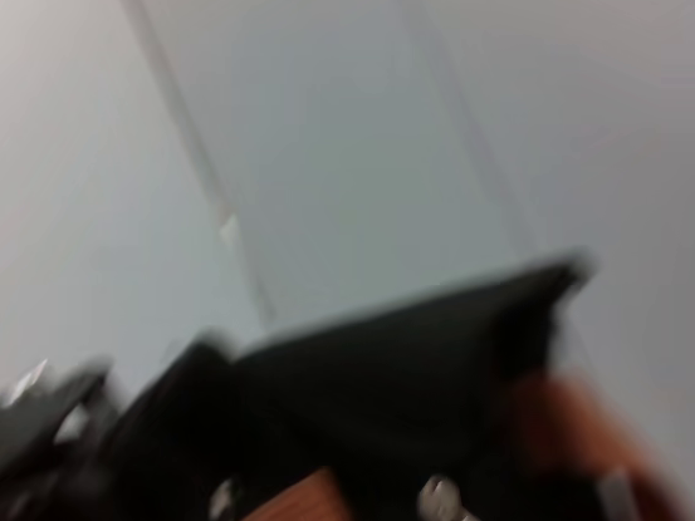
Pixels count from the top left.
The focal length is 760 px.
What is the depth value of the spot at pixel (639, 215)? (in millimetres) 533 millimetres
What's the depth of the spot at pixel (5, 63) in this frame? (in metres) 0.84 metres
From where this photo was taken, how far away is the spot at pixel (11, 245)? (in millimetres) 793 millimetres
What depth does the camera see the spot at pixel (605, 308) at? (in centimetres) 57 centimetres
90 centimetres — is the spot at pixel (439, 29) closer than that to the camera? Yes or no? Yes
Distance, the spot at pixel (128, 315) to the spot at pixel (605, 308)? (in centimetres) 51 centimetres
